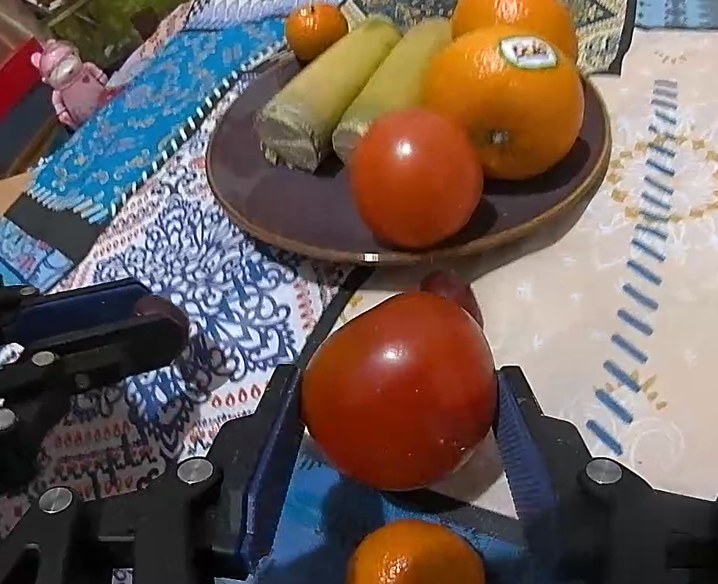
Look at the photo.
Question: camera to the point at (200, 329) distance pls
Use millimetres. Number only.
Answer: 189

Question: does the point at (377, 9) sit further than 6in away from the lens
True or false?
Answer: true

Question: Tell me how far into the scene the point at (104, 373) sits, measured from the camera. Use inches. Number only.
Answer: 4.9

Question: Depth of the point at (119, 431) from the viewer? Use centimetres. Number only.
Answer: 16.7

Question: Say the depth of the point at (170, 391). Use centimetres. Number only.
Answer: 17.1

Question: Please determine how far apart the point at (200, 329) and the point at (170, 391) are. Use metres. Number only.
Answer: 0.029

